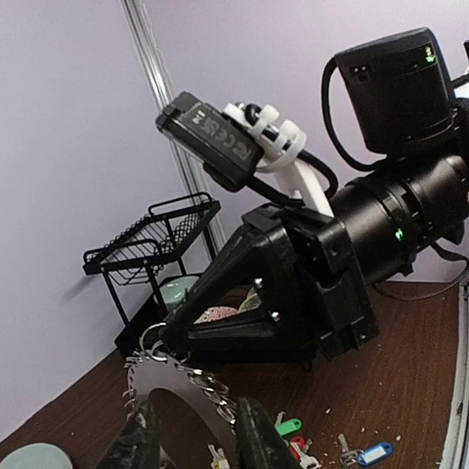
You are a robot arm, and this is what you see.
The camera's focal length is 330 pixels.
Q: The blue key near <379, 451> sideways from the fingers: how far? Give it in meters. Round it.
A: right 0.23 meters
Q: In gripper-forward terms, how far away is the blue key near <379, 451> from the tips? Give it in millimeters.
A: about 117 millimeters
